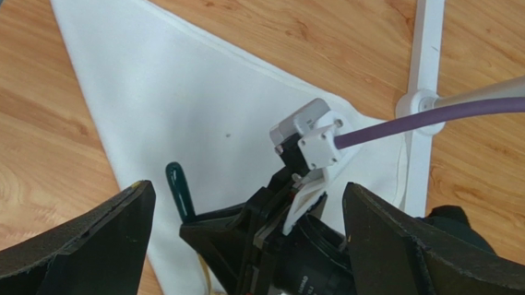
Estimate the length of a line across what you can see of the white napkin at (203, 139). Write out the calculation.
True size ≈ 24.3 cm
Opposite edges: (116, 174), (324, 91)
Apparent size = sqrt((324 - 116)^2 + (174 - 91)^2) = 224 px
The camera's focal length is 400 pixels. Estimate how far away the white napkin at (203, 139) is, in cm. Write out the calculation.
Distance = focal length * true size / apparent size = 400 * 24.3 / 224 = 43.4 cm
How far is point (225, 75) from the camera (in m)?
0.429
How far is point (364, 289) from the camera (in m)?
0.120
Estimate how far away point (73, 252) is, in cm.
8.2
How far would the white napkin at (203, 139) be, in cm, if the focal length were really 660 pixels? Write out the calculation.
Distance = focal length * true size / apparent size = 660 * 24.3 / 224 = 71.6 cm
